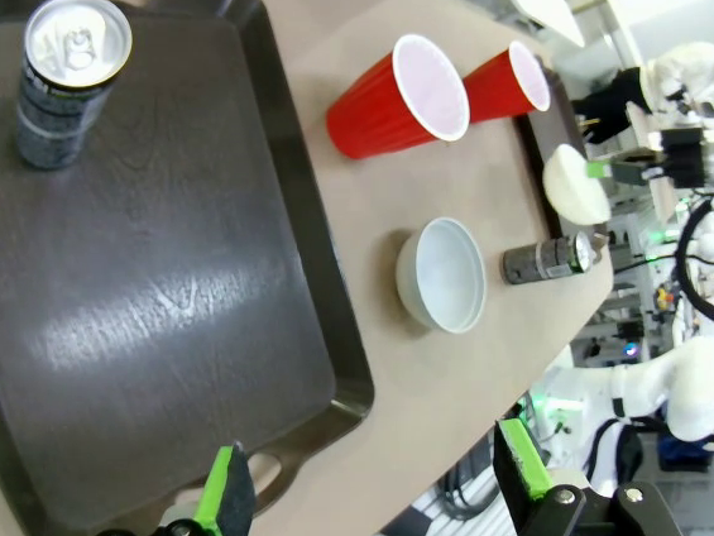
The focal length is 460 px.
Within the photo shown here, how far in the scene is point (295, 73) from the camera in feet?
1.38

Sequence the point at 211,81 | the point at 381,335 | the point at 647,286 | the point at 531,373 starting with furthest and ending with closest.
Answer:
the point at 647,286 > the point at 531,373 > the point at 381,335 > the point at 211,81

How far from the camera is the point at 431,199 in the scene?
53.6cm

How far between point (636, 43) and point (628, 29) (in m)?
0.14

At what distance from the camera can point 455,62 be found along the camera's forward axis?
630mm

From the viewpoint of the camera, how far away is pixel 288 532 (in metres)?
0.34

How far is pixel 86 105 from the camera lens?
178mm

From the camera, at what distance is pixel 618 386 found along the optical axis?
94.8 cm

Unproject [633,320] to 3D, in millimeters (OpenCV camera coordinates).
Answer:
(1724, 323, 2486)

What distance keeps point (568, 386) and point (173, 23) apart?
1036mm

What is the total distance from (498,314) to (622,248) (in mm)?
2345

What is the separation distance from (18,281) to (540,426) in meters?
0.98

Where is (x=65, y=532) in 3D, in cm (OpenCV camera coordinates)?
(-18.5, 17.0, 21.5)

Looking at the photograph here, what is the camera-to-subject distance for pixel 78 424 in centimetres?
24.0

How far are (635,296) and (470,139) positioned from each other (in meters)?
2.42

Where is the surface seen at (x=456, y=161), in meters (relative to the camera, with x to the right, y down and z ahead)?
(0.132, -0.141, 0.585)

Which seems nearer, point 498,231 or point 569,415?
point 498,231

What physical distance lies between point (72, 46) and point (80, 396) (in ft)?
0.67

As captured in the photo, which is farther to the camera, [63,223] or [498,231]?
[498,231]

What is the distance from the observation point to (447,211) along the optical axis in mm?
553

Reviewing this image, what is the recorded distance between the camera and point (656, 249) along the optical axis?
93.87 inches

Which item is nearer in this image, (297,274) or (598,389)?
(297,274)

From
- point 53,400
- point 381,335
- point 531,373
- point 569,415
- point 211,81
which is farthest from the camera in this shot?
point 569,415
